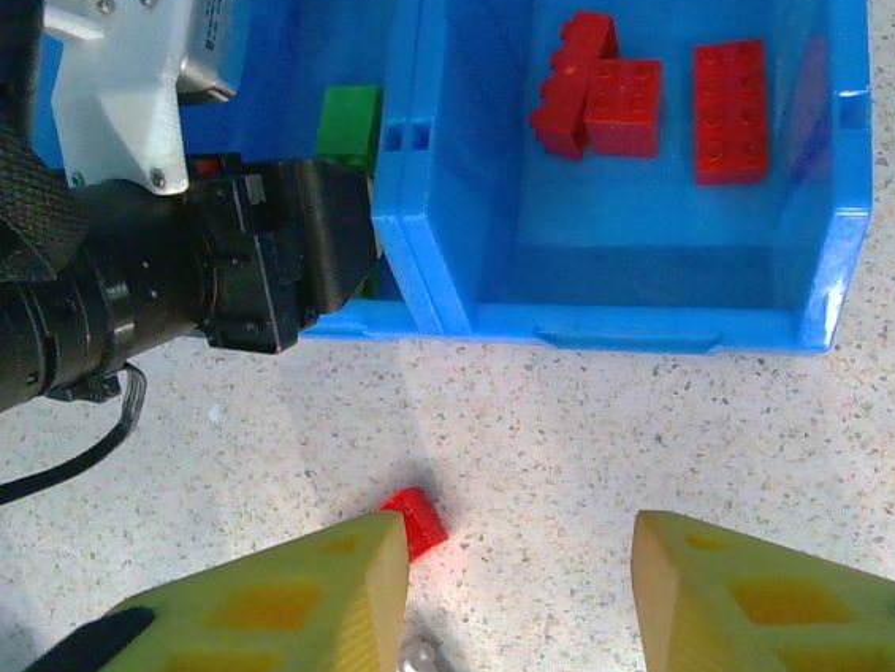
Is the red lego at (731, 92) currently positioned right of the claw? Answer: Yep
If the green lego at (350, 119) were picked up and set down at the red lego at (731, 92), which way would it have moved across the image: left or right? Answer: Right
